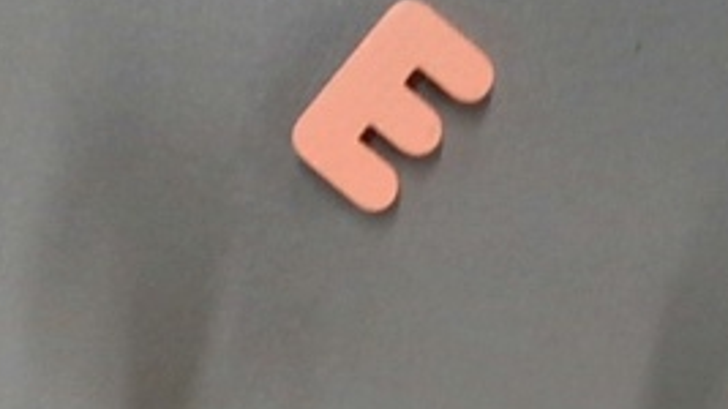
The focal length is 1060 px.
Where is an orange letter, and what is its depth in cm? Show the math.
Pixel: (366, 96)
Edges: (327, 182), (456, 30)
Span in the image = √((456 - 327)² + (182 - 30)²) = 199 px
True span ≈ 3.2 cm
Distance = focal length · true span / span in the image = 1060 · 3.2 / 199 = 17.0 cm
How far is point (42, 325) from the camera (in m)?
0.183
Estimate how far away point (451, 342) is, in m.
0.182
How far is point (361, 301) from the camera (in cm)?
18.1
